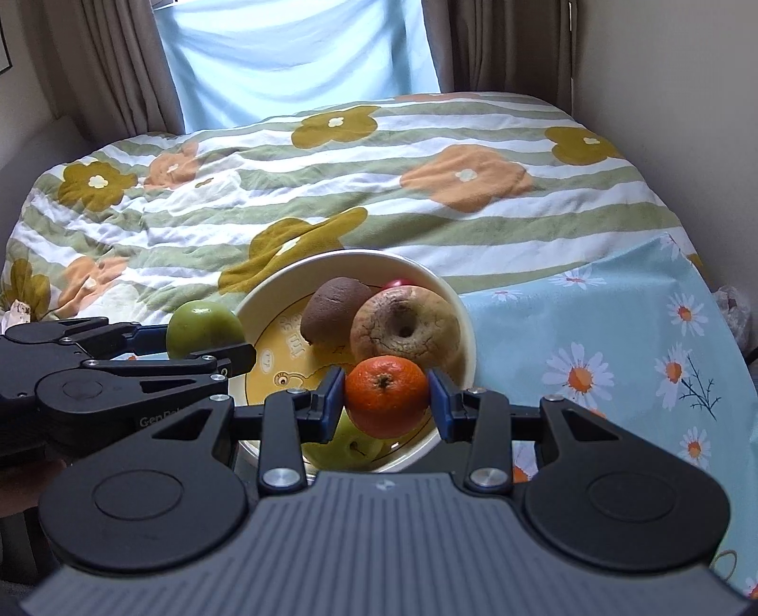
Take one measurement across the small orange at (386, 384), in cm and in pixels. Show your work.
Actual span ≈ 3.3 cm
Edge pixels: (385, 355), (388, 438)
Span in the image = √((388 − 385)² + (438 − 355)²) = 83 px
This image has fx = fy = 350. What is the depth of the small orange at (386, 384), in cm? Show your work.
Distance = focal length × actual span ÷ span in the image = 350 × 3.3 ÷ 83 = 13.9 cm
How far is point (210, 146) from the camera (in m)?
1.001
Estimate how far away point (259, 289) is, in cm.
29.9
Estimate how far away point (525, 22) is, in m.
0.954
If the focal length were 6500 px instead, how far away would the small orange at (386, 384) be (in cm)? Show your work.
Distance = focal length × actual span ÷ span in the image = 6500 × 3.3 ÷ 83 = 258.4 cm
